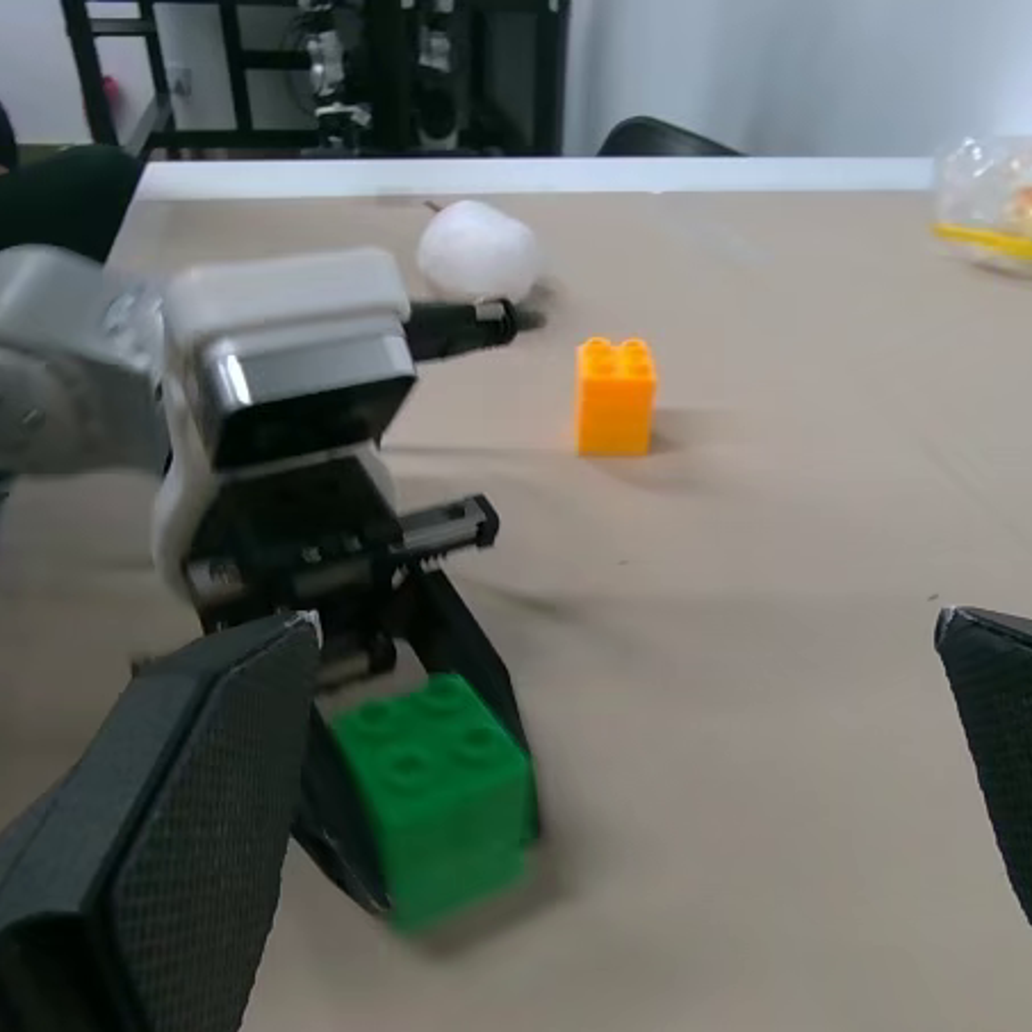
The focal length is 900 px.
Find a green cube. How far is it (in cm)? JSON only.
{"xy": [443, 775], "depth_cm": 19.4}
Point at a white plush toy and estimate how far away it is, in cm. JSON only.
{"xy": [477, 251], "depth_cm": 50.4}
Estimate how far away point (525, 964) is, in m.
0.20
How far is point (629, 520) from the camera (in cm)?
34.7
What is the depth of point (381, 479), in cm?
24.1
